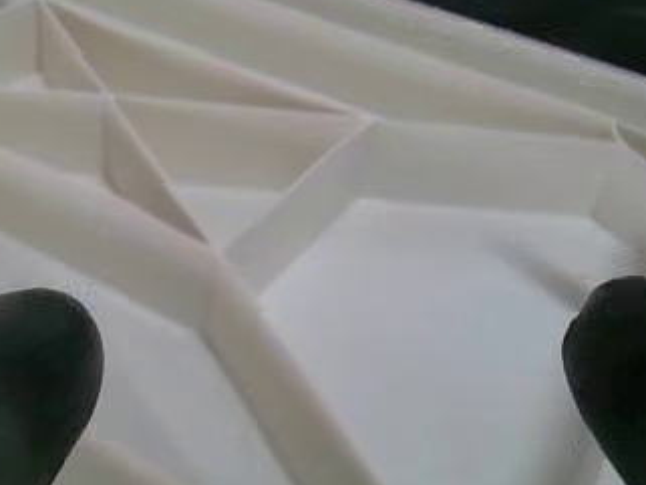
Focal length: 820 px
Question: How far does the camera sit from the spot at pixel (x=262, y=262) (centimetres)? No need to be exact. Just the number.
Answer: 24

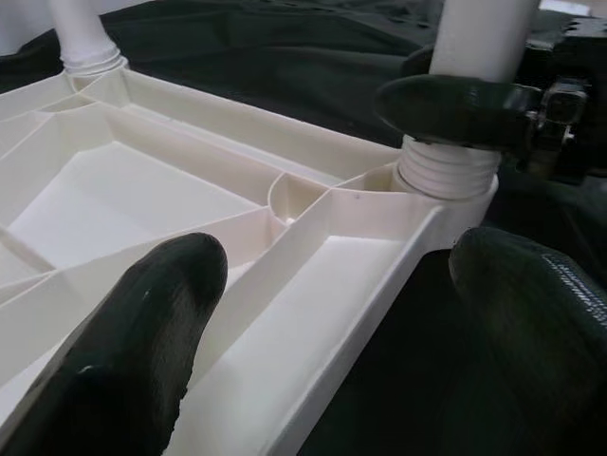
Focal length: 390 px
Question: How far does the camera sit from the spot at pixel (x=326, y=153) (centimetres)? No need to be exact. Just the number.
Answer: 24

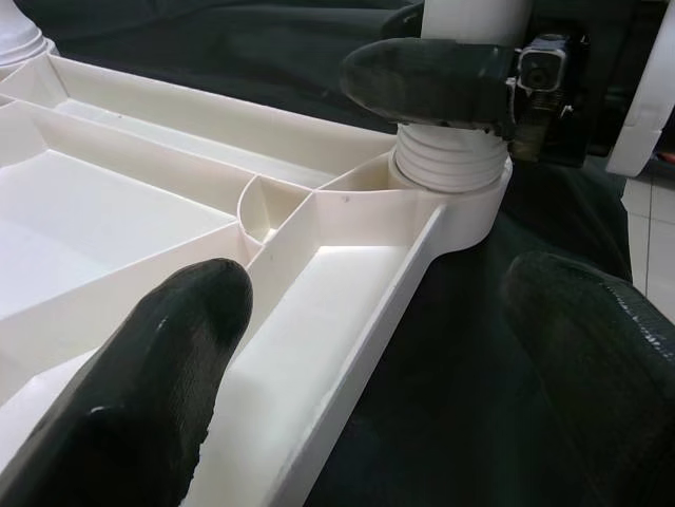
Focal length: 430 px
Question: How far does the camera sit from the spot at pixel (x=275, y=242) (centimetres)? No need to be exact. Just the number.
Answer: 16

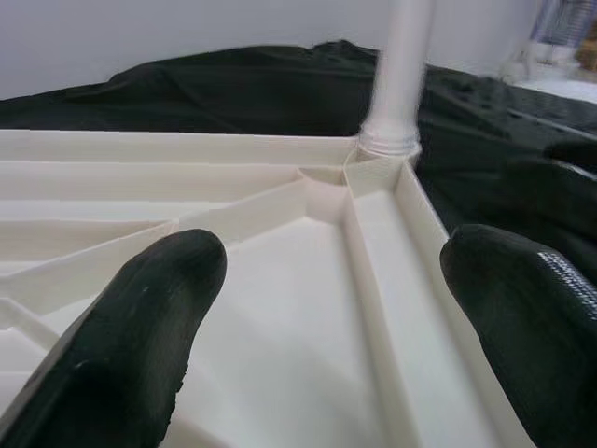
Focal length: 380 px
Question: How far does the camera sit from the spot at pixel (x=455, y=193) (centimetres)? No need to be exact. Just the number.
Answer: 30

